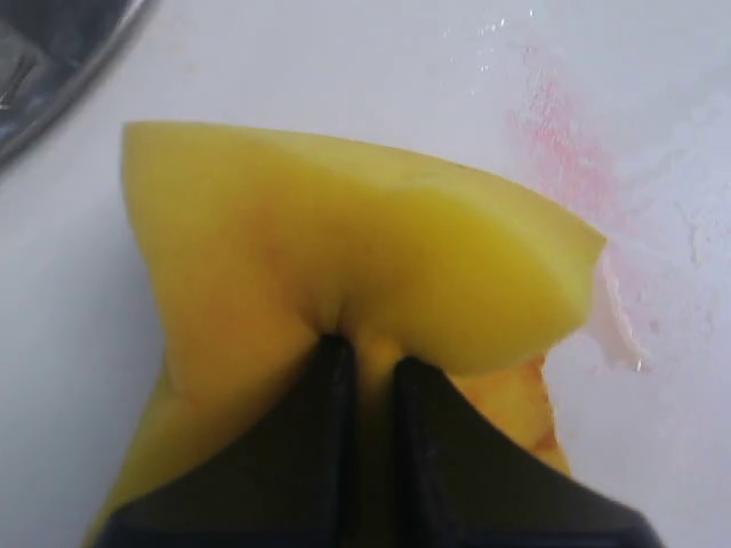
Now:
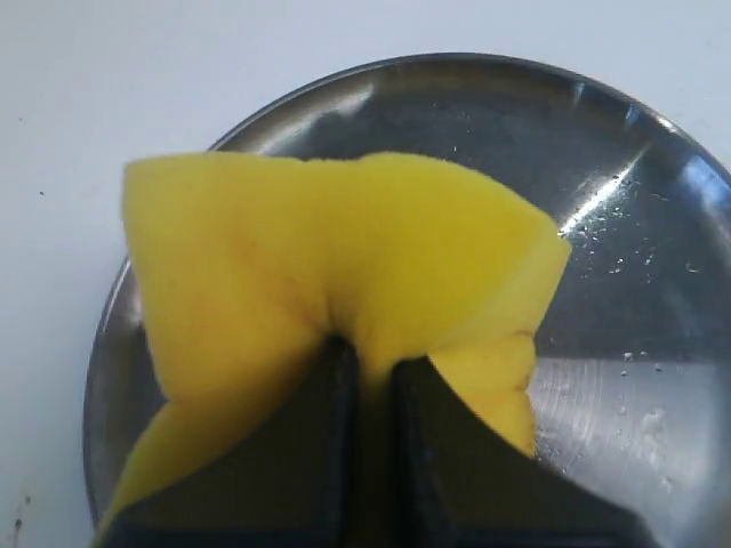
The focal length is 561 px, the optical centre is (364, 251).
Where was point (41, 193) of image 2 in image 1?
out of view
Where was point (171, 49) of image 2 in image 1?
out of view
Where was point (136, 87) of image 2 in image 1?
out of view
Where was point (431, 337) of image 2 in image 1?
moved
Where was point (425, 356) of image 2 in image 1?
on the gripper
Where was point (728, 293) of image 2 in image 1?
out of view
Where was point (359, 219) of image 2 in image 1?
moved
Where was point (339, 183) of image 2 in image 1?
moved
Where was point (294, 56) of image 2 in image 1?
out of view
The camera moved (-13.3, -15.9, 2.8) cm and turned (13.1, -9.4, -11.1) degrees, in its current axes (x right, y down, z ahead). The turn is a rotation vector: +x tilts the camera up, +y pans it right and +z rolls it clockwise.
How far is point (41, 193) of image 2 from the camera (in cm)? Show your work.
In image 1: out of view, so can't triangulate
Depth by eye ≈ 29.2 cm
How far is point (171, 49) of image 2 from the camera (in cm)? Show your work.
In image 1: out of view, so can't triangulate
Depth by eye ≈ 31.0 cm
